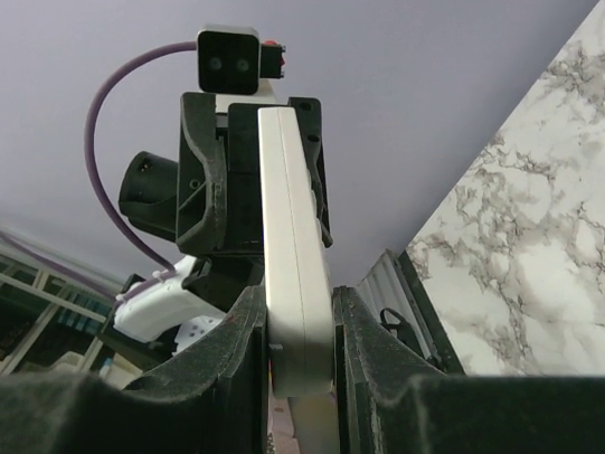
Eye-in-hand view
Query: What's the camera depth reading for the point at (117, 126)? Answer in a sentence.
Result: It's about 27.4 inches away.
Query: is the camera less than 16 inches away from the point at (150, 37)
Return a boolean.
Result: false
Query: Which is nearer to us in this shot, the point at (509, 402) or the point at (454, 82)? Answer in a sentence.
Result: The nearer one is the point at (509, 402).
